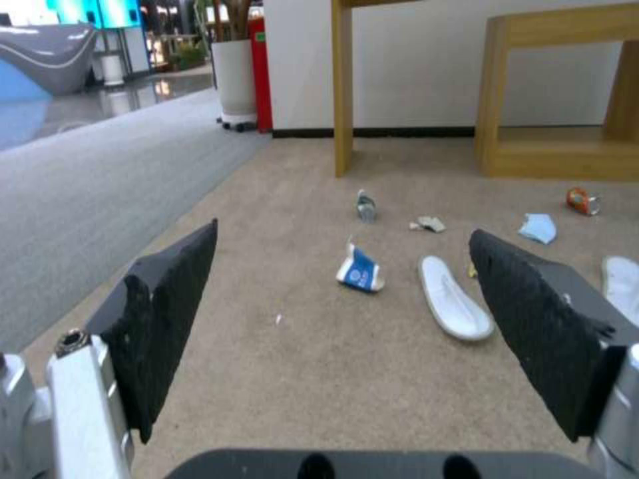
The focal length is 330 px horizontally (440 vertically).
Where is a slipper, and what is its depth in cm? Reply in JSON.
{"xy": [458, 313], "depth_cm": 71.2}
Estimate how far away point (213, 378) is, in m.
0.665
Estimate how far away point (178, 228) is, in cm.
121.9
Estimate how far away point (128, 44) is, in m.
6.241
